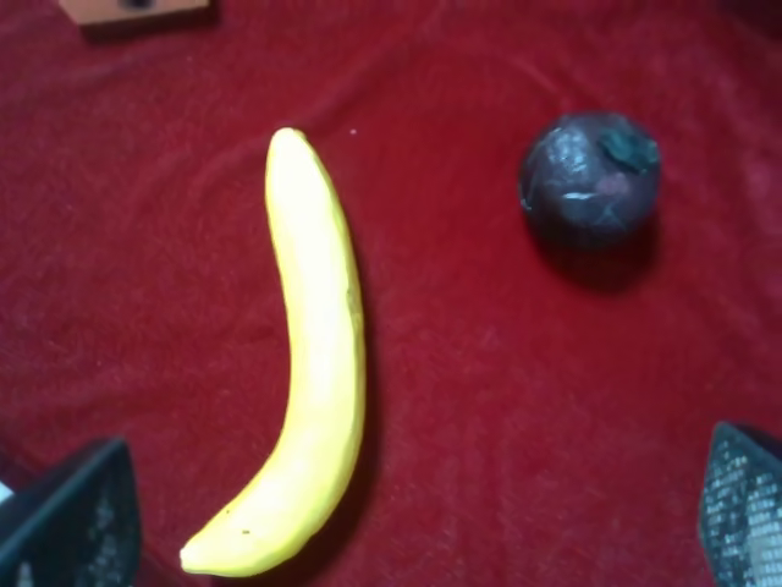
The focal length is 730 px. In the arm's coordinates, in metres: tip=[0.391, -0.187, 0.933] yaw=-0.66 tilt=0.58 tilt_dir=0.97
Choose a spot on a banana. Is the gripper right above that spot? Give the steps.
Banana: pixel (288, 500)
Going straight down, the gripper lands at: (420, 453)
Offset right in the image ≈ -0.052 m
Offset up in the image ≈ -0.016 m
Image right, in the arm's axes = (cos(yaw), sin(yaw)) = (cos(-0.66), sin(-0.66)) = (0.790, -0.613)
Image up, in the arm's axes = (-sin(yaw), cos(yaw)) = (0.613, 0.790)
Move = offset right × image right + offset up × image up = -0.052 × (0.790, -0.613) + (-0.016) × (0.613, 0.790) = (-0.051, 0.019) m
Goal = tip + move = (0.391, -0.187) + (-0.051, 0.019) = (0.340, -0.168) m
Distance to move = √((-0.051)² + 0.019²) = 0.054 m
Lined up (within 0.02 m)? 0.054 ≥ 0.02, so no
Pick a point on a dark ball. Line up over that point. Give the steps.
Dark ball: pixel (590, 171)
Going straight down, the gripper lands at: (420, 453)
Offset right in the image ≈ 0.070 m
Offset up in the image ≈ 0.111 m
Image right, in the arm's axes = (cos(yaw), sin(yaw)) = (cos(-0.66), sin(-0.66)) = (0.790, -0.613)
Image up, in the arm's axes = (-sin(yaw), cos(yaw)) = (0.613, 0.790)
Move = offset right × image right + offset up × image up = 0.070 × (0.790, -0.613) + 0.111 × (0.613, 0.790) = (0.123, 0.045) m
Goal = tip + move = (0.391, -0.187) + (0.123, 0.045) = (0.514, -0.142) m
Distance to move = √(0.123² + 0.045²) = 0.131 m
Lined up before moving (within 0.02 m)? 0.131 ≥ 0.02, so no
